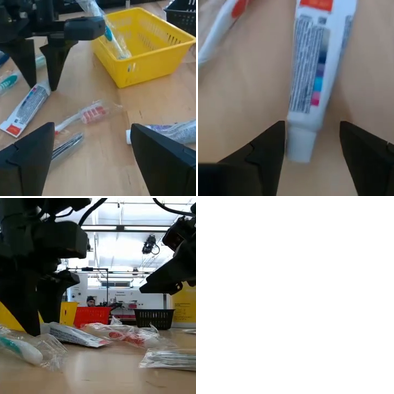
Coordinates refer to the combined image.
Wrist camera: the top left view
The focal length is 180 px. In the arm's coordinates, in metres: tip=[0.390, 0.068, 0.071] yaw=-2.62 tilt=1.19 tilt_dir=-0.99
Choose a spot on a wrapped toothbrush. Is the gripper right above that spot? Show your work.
Wrapped toothbrush: at (111, 35)
Spot straight below the gripper: (103, 185)
Gap right in the image ≈ 0.035 m
Gap up in the image ≈ 0.213 m
Image right, in the arm's axes = (cos(yaw), sin(yaw)) = (cos(-2.62), sin(-2.62)) = (-0.867, -0.498)
Image up, in the arm's axes = (-sin(yaw), cos(yaw)) = (0.498, -0.867)
Move = gap right · image right + gap up · image up = 0.035 · (-0.867, -0.498) + 0.213 · (0.498, -0.867) = (0.076, -0.202) m
Target = tip + move = (0.390, 0.068) + (0.076, -0.202) = (0.466, -0.134) m
Length of the move = √(0.076² + (-0.202)²) = 0.216 m
Lined up (within 0.02 m)? 0.216 ≥ 0.02, so no
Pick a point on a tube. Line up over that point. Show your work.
Tube: at (25, 108)
Spot straight below the gripper: (103, 185)
Gap right in the image ≈ -0.096 m
Gap up in the image ≈ 0.101 m
Image right, in the arm's axes = (cos(yaw), sin(yaw)) = (cos(-2.62), sin(-2.62)) = (-0.867, -0.498)
Image up, in the arm's axes = (-sin(yaw), cos(yaw)) = (0.498, -0.867)
Move = gap right · image right + gap up · image up = -0.096 · (-0.867, -0.498) + 0.101 · (0.498, -0.867) = (0.134, -0.040) m
Target = tip + move = (0.390, 0.068) + (0.134, -0.040) = (0.524, 0.028) m
Length of the move = √(0.134² + (-0.040)²) = 0.140 m
Lined up already (within 0.02 m)? 0.140 ≥ 0.02, so no
